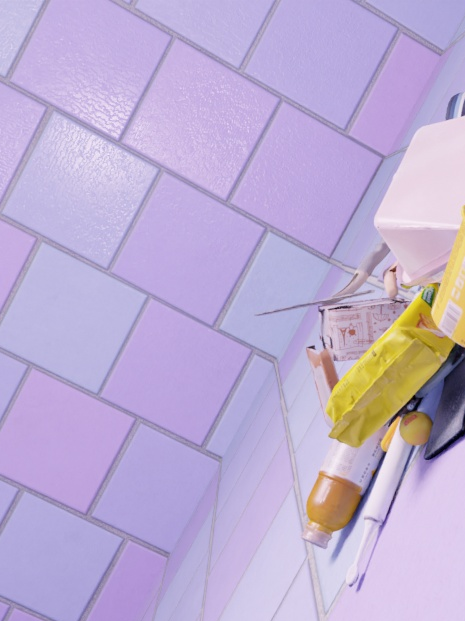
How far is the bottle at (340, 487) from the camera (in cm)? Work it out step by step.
Opposite edges: (381, 427), (325, 548)
True span ≈ 17.6 cm
Span in pixels = sqrt((381 - 325)^2 + (548 - 427)^2) = 133 px
Focal length ≈ 920 px
Depth = focal length * true span / span in pixels = 920 * 17.6 / 133 = 121.7 cm
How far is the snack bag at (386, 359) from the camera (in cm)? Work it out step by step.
Opposite edges: (437, 285), (331, 437)
True span ≈ 21.8 cm
Span in pixels = sqrt((437 - 331)^2 + (437 - 285)^2) = 185 px
Depth = focal length * true span / span in pixels = 920 * 21.8 / 185 = 108.4 cm
